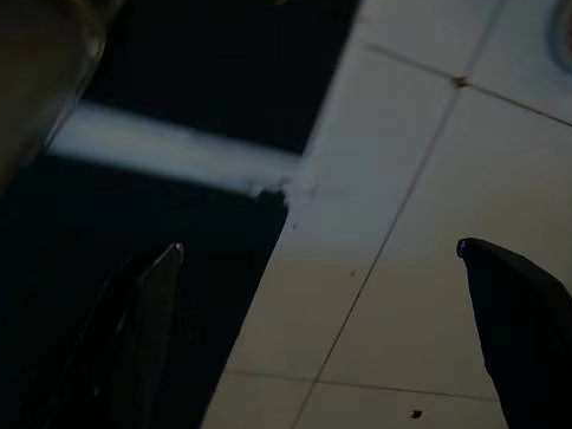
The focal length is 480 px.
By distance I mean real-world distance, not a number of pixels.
Distance (the point at (x=366, y=284), the point at (x=96, y=155)) - 46 cm
more distant of the point at (x=145, y=408) / the point at (x=342, y=322) - the point at (x=342, y=322)
Distance (the point at (x=225, y=323), the point at (x=355, y=314)) - 22 cm
camera-to-point at (x=355, y=314) distance - 80 cm
